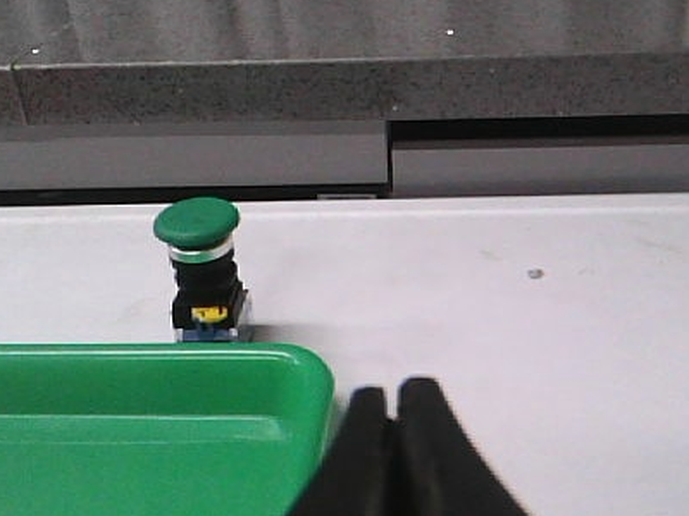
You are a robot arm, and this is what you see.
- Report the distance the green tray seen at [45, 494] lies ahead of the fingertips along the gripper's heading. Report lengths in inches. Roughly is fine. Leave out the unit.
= 7
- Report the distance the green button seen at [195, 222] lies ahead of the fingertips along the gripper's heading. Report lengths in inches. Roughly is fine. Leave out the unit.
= 10
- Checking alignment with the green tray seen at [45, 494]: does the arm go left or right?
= left
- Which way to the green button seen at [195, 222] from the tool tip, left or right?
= left
